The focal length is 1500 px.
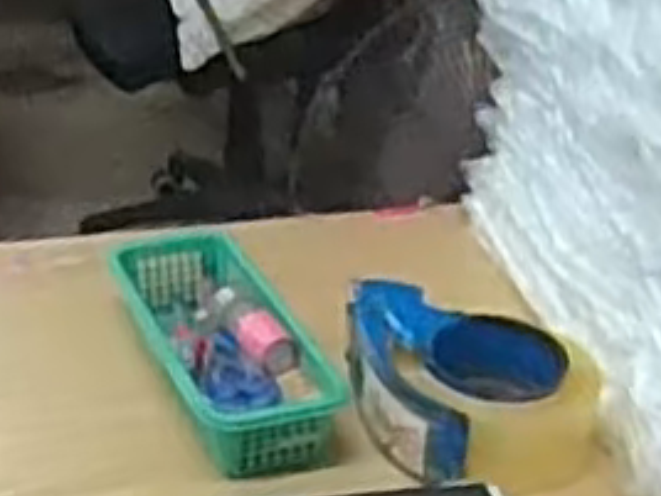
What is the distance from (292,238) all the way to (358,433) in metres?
0.313

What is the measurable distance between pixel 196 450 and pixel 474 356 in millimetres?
174

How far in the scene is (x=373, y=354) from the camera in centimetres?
90.8

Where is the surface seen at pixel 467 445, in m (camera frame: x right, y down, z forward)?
(0.075, 0.110, 0.845)

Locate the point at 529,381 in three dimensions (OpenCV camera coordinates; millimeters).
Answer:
(114, 78, 889)

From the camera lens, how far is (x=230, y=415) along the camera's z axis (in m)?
0.875

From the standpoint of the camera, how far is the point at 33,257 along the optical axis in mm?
1134

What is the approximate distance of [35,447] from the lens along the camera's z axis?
0.891 meters

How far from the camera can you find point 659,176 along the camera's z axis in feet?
2.518

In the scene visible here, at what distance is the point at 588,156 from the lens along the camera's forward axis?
3.018ft

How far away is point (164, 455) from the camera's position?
34.93 inches

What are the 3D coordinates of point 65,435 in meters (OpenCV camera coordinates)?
(-0.162, 0.115, 0.903)

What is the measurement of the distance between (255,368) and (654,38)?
1.013 feet

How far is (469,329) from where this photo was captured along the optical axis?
2.986 ft

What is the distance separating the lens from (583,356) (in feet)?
3.021

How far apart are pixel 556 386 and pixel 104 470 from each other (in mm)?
268
